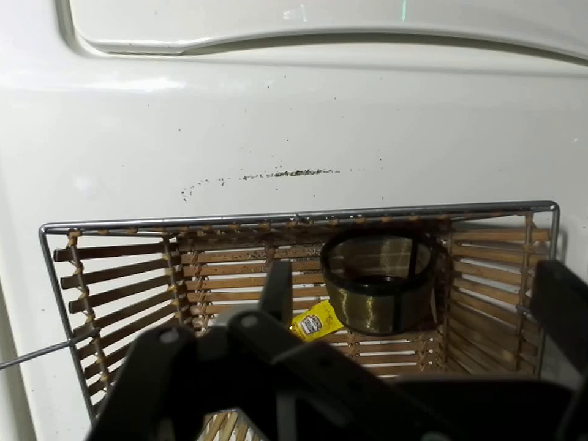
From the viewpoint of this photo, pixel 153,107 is 31 cm away.
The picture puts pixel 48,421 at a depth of 40 cm.
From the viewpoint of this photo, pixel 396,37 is 29 cm away.
